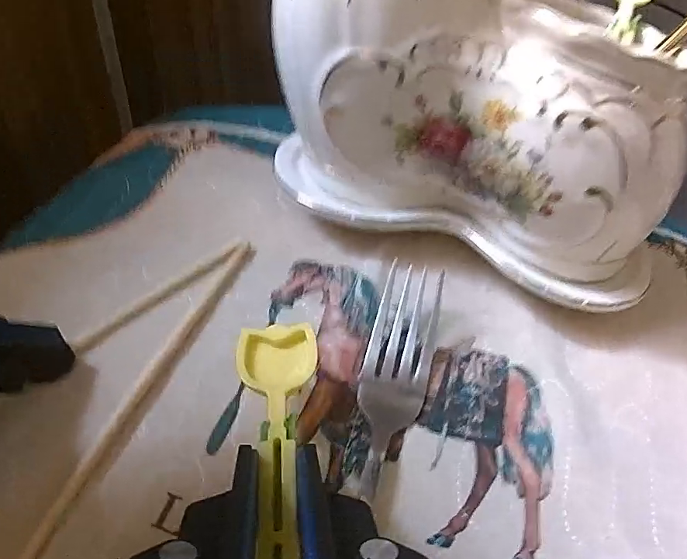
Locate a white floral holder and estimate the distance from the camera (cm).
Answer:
[473, 109], 15.5 cm

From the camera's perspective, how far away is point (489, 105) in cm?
15.1

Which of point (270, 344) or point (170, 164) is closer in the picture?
point (270, 344)

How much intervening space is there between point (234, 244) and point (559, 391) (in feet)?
0.496

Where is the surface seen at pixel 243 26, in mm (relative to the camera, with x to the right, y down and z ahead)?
(-88, -255, 421)

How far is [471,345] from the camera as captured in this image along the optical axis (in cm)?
17.8

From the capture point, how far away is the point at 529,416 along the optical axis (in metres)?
0.156

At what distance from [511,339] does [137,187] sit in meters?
0.203

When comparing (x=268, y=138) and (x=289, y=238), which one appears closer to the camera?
(x=289, y=238)

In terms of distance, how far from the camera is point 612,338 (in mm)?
183

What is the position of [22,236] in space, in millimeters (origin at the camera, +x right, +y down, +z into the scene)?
(-170, -29, 214)

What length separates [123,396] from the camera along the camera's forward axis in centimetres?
15.1

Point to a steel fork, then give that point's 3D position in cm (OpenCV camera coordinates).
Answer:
(395,350), at (1.9, 2.6, 17.4)

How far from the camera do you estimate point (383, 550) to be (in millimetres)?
74

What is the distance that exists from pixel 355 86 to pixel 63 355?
0.471 feet

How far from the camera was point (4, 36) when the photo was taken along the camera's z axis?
1.033 feet

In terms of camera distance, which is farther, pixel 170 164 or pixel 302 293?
pixel 170 164

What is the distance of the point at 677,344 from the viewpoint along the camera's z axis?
0.183m

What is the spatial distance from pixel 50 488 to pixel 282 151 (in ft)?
0.600
